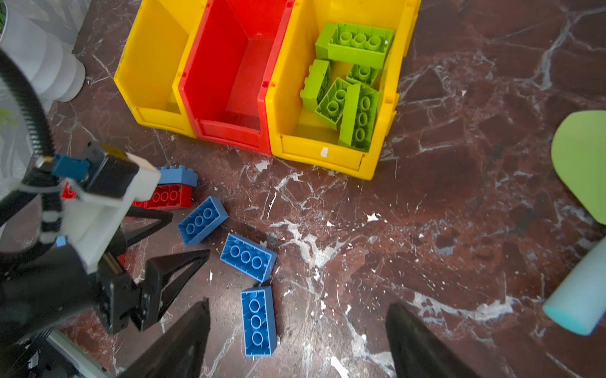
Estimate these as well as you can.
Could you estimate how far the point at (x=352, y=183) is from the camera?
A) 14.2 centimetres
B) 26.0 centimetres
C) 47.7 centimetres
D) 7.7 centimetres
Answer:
B)
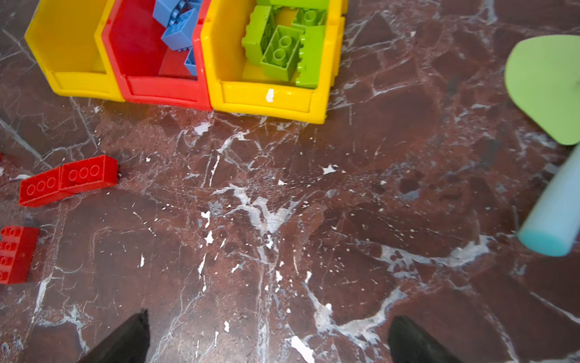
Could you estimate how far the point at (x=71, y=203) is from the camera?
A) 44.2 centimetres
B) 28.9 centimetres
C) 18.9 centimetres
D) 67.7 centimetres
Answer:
B)
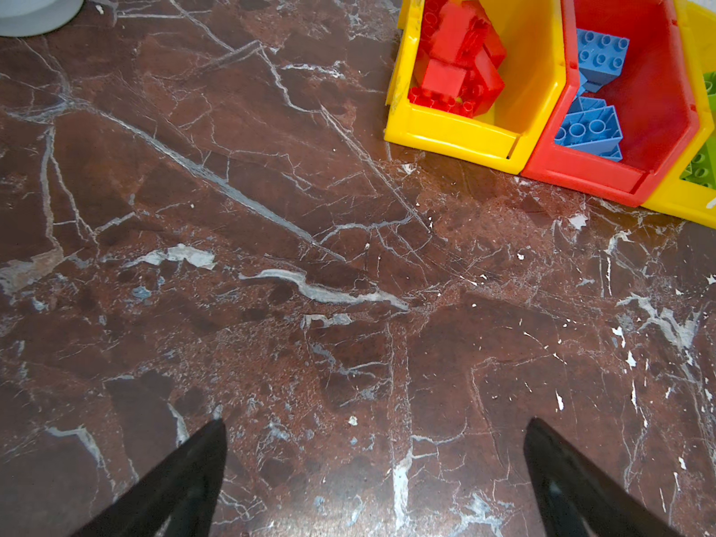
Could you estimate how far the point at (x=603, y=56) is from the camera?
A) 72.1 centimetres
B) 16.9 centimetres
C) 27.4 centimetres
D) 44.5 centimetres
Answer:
C)
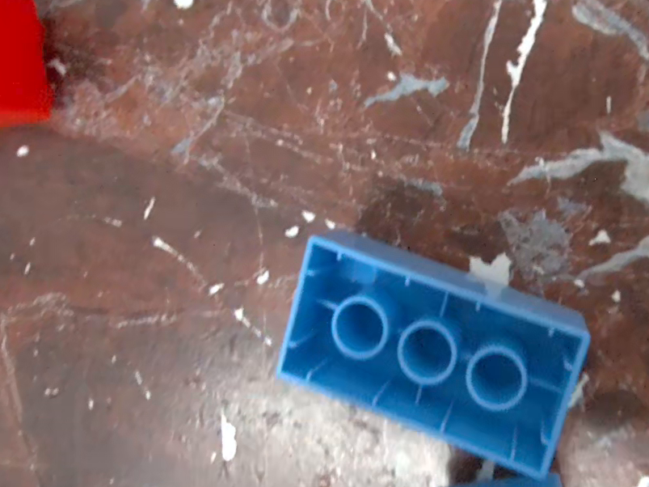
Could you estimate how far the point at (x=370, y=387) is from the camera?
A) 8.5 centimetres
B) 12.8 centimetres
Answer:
B)
